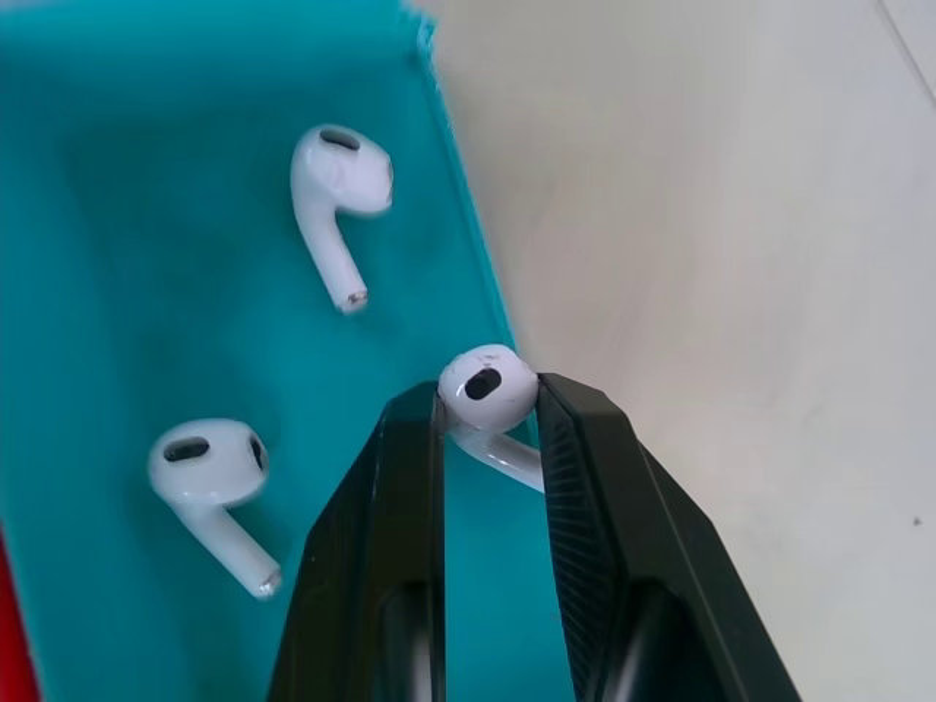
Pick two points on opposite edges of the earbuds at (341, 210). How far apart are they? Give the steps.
Actual span: about 4.5 cm
Endpoints: (341, 126), (341, 310)
Span in the image = 310 - 126 = 184 px
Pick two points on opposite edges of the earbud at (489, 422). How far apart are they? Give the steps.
Actual span: about 2.3 cm
Endpoints: (486, 347), (492, 467)
Span in the image = sqrt((492 - 486)^2 + (467 - 347)^2) = 120 px
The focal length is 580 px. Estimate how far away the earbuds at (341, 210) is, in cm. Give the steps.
Distance = focal length * actual span / span in the image = 580 * 4.5 / 184 = 14.2 cm
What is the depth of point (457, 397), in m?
0.095
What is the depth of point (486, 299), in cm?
15.8
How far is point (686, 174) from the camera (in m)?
0.170
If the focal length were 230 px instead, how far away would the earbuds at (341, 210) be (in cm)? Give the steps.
Distance = focal length * actual span / span in the image = 230 * 4.5 / 184 = 5.6 cm
